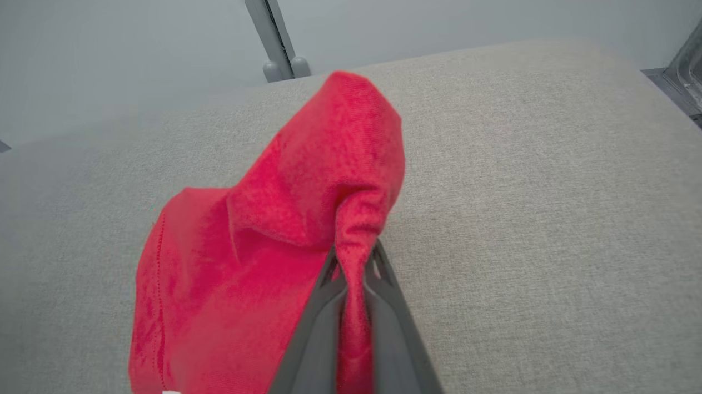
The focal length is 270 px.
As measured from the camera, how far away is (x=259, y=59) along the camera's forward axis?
66.6cm

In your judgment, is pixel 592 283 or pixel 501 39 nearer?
pixel 592 283

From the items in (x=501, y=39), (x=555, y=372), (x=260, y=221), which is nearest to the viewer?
(x=260, y=221)

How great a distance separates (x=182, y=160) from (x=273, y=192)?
0.245 metres

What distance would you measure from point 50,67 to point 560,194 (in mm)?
1046

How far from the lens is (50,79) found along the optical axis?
0.676 meters

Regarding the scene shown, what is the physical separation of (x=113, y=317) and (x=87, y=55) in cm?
74.6

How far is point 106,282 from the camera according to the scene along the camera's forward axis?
0.219 m

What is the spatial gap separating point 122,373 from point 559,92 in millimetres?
441

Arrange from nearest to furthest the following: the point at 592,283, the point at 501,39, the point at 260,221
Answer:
the point at 260,221
the point at 592,283
the point at 501,39

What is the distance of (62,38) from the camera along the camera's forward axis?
60.2 cm

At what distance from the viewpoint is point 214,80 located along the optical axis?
703 millimetres

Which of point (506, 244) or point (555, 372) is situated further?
point (506, 244)

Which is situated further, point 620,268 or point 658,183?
point 658,183

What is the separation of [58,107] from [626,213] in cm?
118.1

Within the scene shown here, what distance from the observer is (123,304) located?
0.672 ft

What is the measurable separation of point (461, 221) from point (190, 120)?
1.119 ft

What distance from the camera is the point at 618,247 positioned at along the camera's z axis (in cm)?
17.4

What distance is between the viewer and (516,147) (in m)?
0.234

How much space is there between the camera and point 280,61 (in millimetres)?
674

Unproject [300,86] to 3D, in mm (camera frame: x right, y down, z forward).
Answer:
(-65, -141, 362)

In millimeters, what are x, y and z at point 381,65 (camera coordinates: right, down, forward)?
(39, -169, 367)

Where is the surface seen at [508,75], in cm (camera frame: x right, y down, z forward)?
(16.9, -13.1, 30.1)
